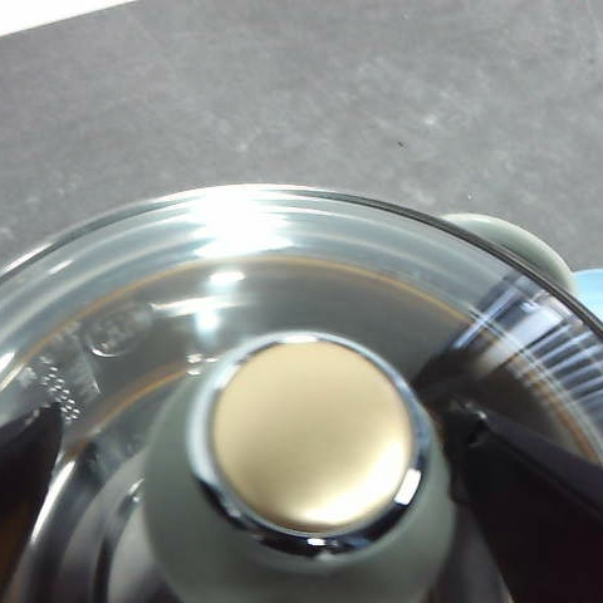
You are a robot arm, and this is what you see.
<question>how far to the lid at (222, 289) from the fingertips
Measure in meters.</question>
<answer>About 0.090 meters.</answer>
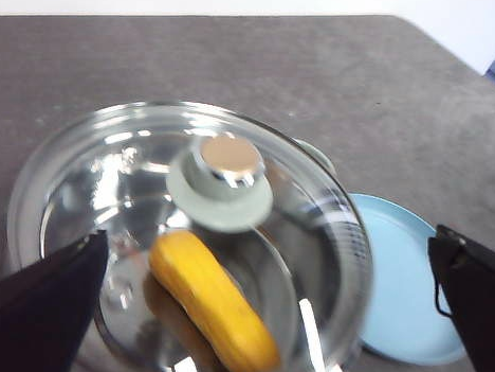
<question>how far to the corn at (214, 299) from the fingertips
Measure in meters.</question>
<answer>About 0.237 meters.</answer>
